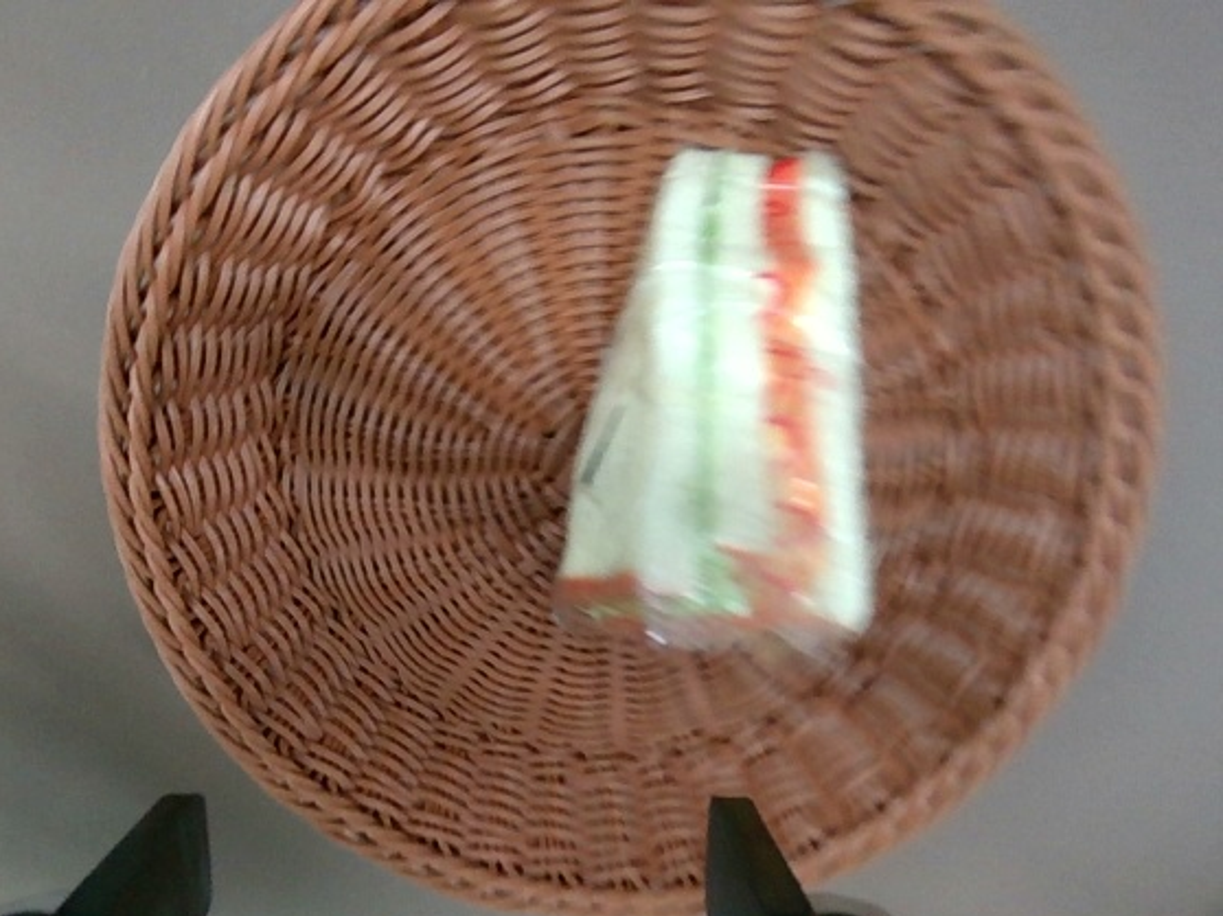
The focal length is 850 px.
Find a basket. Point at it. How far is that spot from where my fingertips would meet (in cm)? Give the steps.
Where the fingertips would meet: at (464, 809), depth ≈ 16.3 cm
Basket: at (323, 439), depth ≈ 28.6 cm
Ahead = object depth - fingertip depth = 28.6 - 16.3 = 12.3 cm
Right of the fingertips ≈ -5.6 cm
Down from the fingertips ≈ -8.5 cm
Straight-line distance = sqrt(ahead^2 + right^2 + down^2) = sqrt(12.3^2 + (-5.6)^2 + (-8.5)^2) = 16.0 cm
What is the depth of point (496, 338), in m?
0.273
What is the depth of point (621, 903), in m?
0.278
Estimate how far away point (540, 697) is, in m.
0.306
